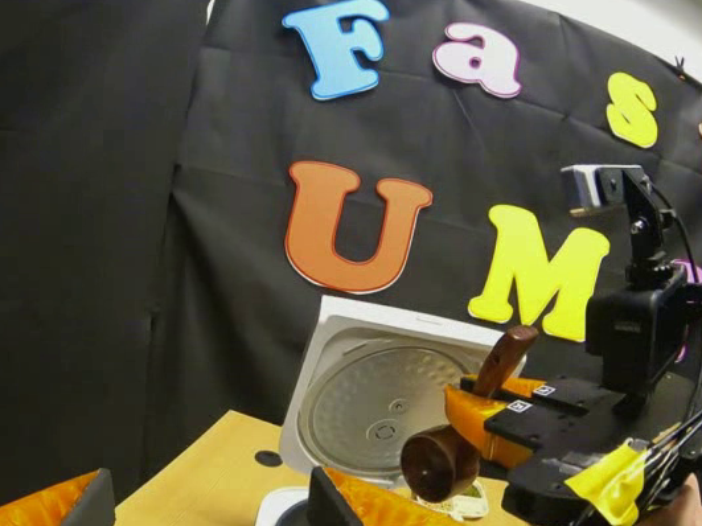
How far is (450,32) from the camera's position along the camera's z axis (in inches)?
35.40

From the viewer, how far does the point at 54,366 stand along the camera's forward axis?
0.62 metres

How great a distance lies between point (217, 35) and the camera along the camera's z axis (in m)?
0.89

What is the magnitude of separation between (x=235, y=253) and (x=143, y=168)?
28.8cm

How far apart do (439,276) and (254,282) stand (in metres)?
0.40

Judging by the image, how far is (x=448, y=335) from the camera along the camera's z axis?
38.6 centimetres

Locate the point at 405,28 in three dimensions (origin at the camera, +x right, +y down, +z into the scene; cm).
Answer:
(18.3, -65.8, 90.7)

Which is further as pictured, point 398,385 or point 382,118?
point 382,118

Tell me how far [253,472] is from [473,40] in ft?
3.81

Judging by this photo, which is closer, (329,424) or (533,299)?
(329,424)

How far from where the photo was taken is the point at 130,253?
777mm

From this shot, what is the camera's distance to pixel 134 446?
2.801 ft

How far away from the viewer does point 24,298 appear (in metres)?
0.55

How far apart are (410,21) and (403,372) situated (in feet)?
3.15

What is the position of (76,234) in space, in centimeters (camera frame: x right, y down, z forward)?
(-48.5, -6.8, 63.8)

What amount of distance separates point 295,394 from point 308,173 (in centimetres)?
63.7

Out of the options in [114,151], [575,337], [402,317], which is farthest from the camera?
[575,337]

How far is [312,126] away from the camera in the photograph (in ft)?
3.00

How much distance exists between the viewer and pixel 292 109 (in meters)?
0.92

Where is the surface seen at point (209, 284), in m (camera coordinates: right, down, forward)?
(-0.310, 0.054, 0.889)

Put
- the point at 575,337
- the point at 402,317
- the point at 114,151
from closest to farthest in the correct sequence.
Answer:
the point at 402,317 < the point at 114,151 < the point at 575,337

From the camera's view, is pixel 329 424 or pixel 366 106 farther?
pixel 366 106

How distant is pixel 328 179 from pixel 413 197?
0.19 meters
